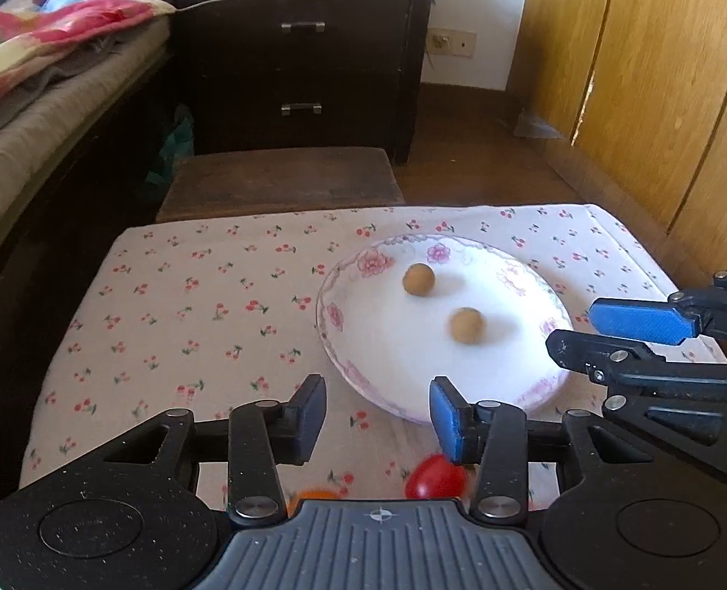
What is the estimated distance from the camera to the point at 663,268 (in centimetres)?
73.4

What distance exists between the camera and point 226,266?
1.165 feet

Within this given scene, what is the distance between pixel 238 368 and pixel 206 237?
16.7cm

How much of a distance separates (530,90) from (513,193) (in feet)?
1.479

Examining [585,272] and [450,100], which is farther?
[450,100]

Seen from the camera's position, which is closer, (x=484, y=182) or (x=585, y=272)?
(x=585, y=272)

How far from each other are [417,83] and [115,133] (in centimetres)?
68.0

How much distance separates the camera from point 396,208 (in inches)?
16.82

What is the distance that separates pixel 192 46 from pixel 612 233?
0.858 metres

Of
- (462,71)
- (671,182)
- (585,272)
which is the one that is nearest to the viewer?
(585,272)

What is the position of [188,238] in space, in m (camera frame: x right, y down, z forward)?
(-0.174, -0.056, 0.381)

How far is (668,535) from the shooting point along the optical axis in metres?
0.043

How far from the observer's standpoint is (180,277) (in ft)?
1.114

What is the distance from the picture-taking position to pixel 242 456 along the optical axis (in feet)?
0.254

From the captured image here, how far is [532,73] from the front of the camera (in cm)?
110.7

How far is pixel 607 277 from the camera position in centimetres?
36.6

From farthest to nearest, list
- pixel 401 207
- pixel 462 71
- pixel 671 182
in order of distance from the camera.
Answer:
pixel 462 71 → pixel 671 182 → pixel 401 207

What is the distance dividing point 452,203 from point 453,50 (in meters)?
0.655

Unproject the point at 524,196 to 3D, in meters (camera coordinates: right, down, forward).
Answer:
(0.417, -0.255, 0.990)

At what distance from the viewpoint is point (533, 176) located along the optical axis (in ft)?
3.543

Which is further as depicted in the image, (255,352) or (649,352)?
(255,352)

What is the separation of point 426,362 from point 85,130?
485 mm

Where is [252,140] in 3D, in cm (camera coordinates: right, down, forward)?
(-26.3, -36.2, 89.9)
